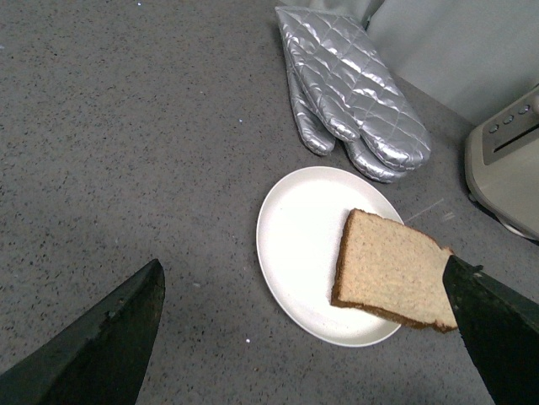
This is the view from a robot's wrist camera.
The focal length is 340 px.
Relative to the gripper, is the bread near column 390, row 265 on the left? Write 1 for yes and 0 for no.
0
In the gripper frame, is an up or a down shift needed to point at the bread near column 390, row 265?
Down.
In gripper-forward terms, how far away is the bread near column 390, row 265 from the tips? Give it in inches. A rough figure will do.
8 in.
